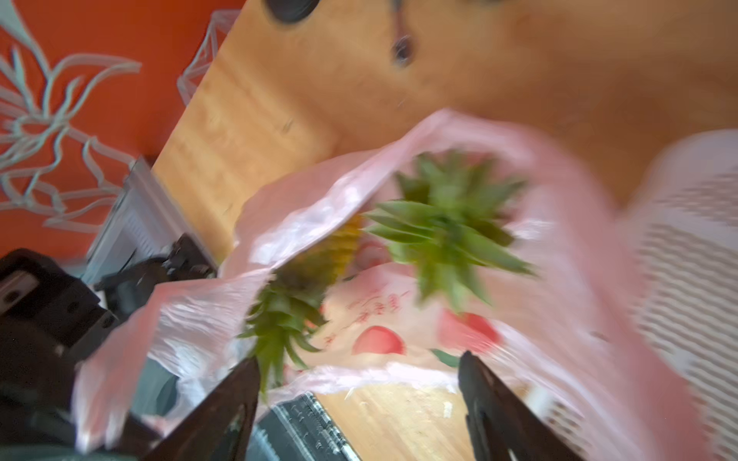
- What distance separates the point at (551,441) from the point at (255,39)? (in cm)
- 59.6 centimeters.
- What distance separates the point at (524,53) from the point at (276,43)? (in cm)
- 38.9 centimeters.
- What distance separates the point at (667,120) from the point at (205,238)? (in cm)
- 67.5 centimeters.
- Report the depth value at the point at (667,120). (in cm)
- 27.6 centimeters.
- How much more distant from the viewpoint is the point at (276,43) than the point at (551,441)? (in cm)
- 39.3 centimeters.
